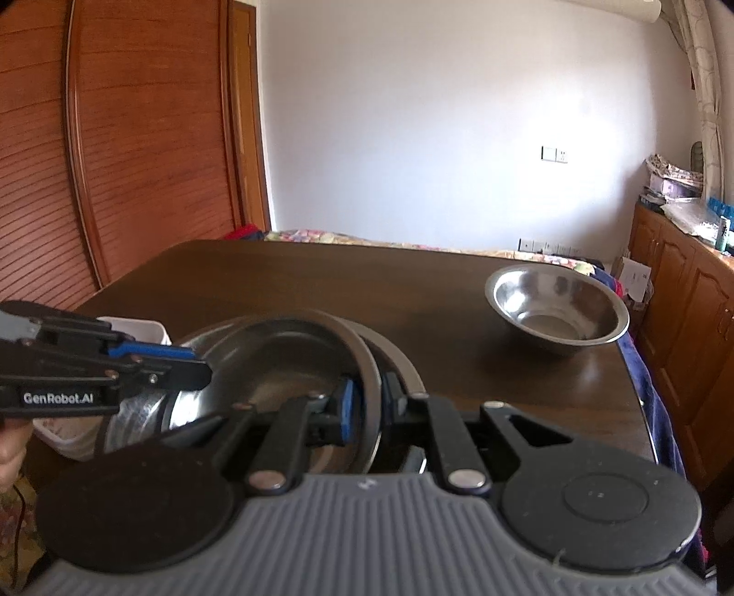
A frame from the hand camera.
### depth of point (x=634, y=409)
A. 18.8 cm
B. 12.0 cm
A.

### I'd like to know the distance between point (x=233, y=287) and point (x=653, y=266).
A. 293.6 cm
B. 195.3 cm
B.

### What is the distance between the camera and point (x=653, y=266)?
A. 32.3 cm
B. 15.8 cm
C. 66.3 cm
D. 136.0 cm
D.

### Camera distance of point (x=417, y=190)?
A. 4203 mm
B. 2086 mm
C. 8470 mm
B.

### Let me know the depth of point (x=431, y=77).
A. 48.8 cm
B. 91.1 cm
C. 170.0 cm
C.

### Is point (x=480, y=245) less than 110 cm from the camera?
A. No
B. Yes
A.

